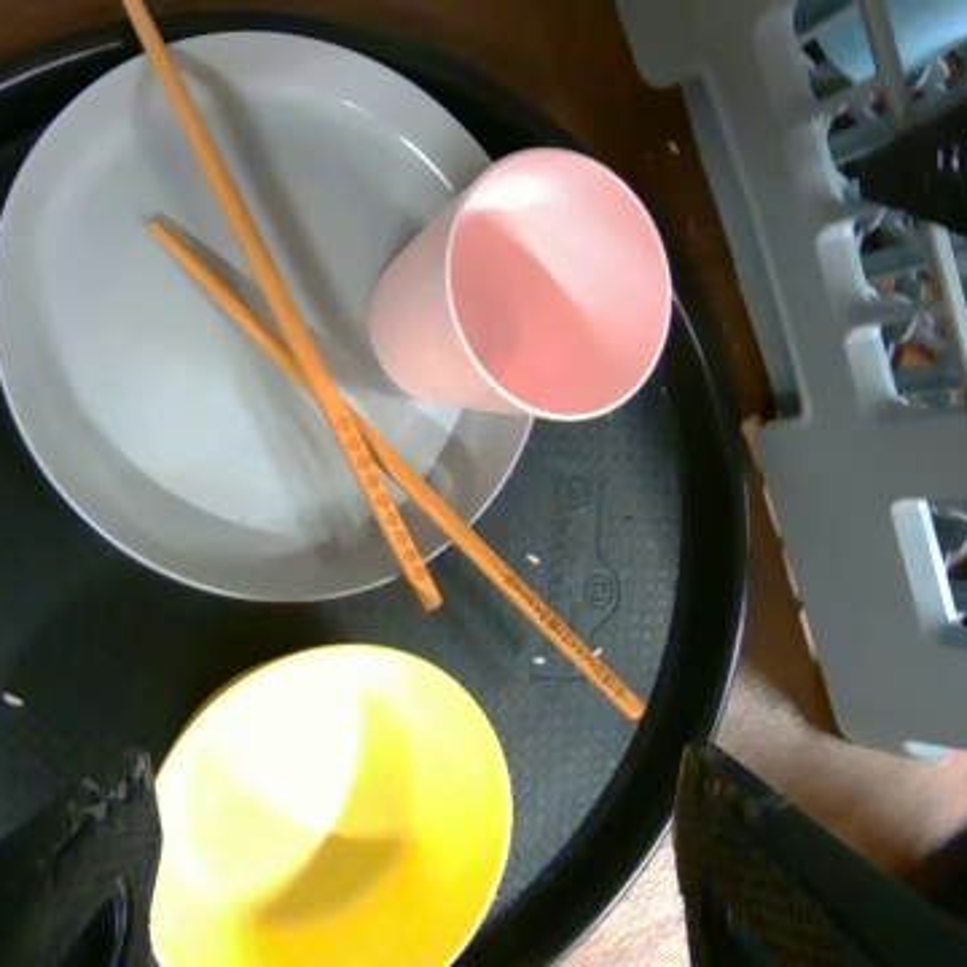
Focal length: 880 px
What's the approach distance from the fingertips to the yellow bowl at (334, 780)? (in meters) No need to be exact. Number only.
0.16

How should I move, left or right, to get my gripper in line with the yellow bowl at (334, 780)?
left

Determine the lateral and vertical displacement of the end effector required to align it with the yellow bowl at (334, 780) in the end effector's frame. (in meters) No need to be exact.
left: 0.03, then down: 0.16

